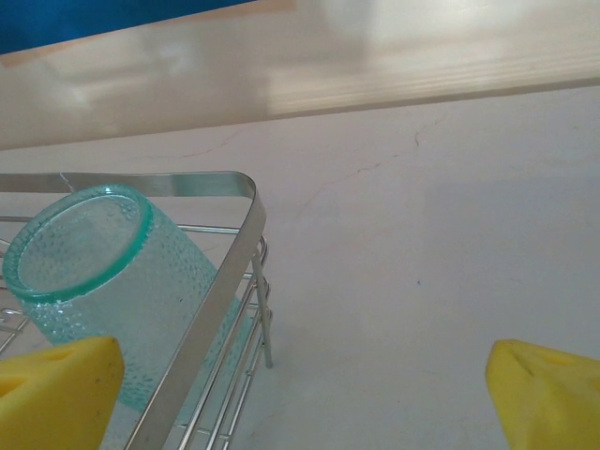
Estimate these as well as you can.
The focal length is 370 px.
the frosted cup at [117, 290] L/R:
left
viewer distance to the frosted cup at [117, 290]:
4.5in
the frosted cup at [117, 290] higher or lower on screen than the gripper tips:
higher
